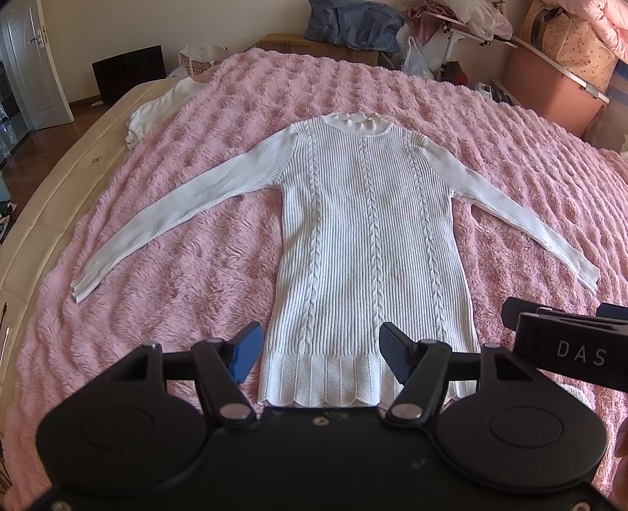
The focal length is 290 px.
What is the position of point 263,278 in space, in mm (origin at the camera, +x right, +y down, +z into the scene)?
(-86, 32, 418)

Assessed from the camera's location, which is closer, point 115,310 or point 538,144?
point 115,310

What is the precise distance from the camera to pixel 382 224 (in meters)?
0.48

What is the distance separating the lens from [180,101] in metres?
0.71

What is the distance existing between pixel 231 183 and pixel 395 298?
13.47 inches

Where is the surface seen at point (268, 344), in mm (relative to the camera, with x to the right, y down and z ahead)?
(-69, 112, 359)

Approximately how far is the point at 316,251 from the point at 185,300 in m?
0.21

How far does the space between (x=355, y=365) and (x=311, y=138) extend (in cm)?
46.1

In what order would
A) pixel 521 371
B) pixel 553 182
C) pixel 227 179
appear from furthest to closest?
pixel 553 182, pixel 227 179, pixel 521 371

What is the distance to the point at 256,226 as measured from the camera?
1.530 feet

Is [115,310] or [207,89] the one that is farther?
[207,89]

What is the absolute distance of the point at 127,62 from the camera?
54.77 inches

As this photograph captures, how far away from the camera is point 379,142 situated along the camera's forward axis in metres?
0.60

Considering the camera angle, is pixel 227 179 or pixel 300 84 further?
pixel 300 84

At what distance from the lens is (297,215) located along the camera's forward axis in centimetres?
47.7

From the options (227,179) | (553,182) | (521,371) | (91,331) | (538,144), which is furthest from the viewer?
(538,144)

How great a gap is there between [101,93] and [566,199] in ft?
9.38

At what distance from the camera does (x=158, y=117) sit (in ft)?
2.28

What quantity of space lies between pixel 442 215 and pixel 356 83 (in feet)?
1.85

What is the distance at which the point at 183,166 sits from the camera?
52.5cm

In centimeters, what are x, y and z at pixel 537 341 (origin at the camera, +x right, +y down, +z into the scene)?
(9.0, 3.6, 9.6)

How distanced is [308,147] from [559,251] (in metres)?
0.59

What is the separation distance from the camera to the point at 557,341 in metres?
0.09
